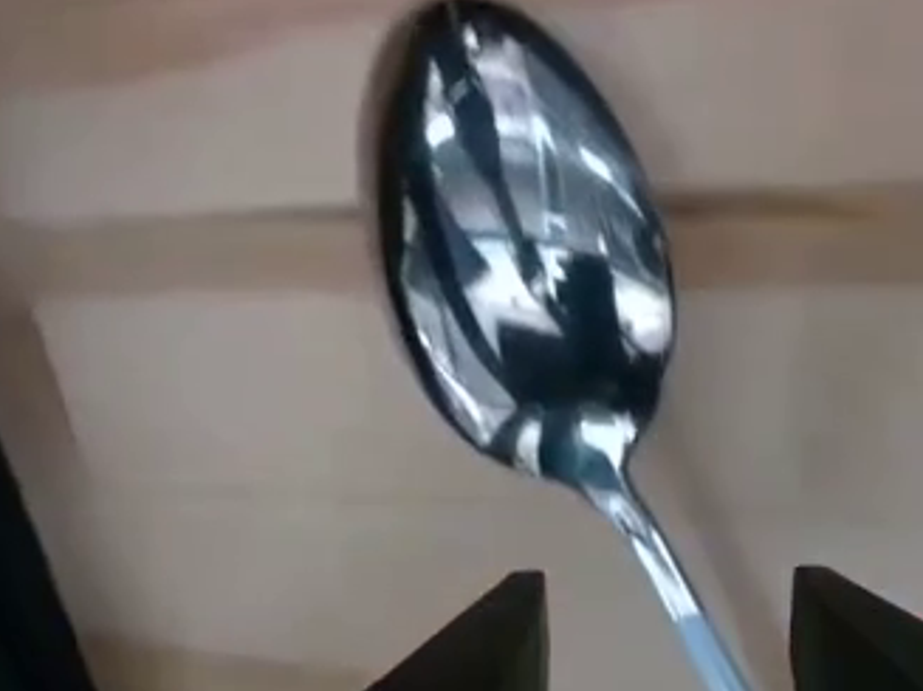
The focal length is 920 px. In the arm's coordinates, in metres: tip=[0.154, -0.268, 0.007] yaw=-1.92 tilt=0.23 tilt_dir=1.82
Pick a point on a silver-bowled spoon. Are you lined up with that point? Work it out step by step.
Silver-bowled spoon: pixel (529, 258)
Where the gripper would land: (677, 552)
Error right in the image ≈ -0.019 m
Error up in the image ≈ 0.038 m
Image right, in the arm's axes = (cos(yaw), sin(yaw)) = (cos(-1.92), sin(-1.92)) = (-0.342, -0.940)
Image up, in the arm's axes = (-sin(yaw), cos(yaw)) = (0.940, -0.342)
Move = error right * image right + error up * image up = -0.019 * (-0.342, -0.940) + 0.038 * (0.940, -0.342) = (0.042, 0.005) m
Target = tip + move = (0.154, -0.268) + (0.042, 0.005) = (0.196, -0.263) m
Length of the move = sqrt(0.042^2 + 0.005^2) = 0.042 m
Lined up (within 0.02 m)? 0.042 >= 0.02, so no
